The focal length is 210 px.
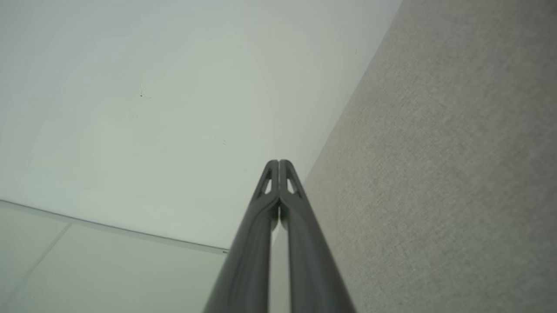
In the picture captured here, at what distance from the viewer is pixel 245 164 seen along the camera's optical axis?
0.743m

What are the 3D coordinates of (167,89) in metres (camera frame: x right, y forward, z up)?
(-0.311, 0.595, 0.182)

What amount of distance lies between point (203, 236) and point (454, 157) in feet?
3.312

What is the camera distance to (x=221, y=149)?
0.709 meters

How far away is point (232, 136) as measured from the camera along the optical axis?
0.677 meters

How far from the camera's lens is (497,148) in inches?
5.31

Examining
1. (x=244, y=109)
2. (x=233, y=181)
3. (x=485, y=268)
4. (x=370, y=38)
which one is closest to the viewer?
(x=485, y=268)

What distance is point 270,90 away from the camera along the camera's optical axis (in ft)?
1.924

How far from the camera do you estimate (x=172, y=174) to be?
2.454ft

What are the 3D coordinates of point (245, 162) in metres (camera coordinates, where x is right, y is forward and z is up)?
(-0.111, 0.736, -0.030)

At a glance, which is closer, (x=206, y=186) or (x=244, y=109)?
(x=244, y=109)

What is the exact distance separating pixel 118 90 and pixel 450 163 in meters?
0.737

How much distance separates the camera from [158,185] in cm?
78.1

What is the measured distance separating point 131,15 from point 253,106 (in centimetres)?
36.3

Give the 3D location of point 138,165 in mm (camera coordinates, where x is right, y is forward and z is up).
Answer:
(-482, 724, -41)

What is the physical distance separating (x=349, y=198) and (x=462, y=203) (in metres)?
0.151

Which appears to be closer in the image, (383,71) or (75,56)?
(383,71)

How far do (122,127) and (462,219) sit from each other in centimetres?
79.6

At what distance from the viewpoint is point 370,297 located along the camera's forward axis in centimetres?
21.2

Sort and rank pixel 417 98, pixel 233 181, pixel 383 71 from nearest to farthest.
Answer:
pixel 417 98
pixel 383 71
pixel 233 181

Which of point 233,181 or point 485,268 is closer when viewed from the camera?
point 485,268

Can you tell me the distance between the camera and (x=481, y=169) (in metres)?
0.142

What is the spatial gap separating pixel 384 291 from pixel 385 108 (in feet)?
0.674
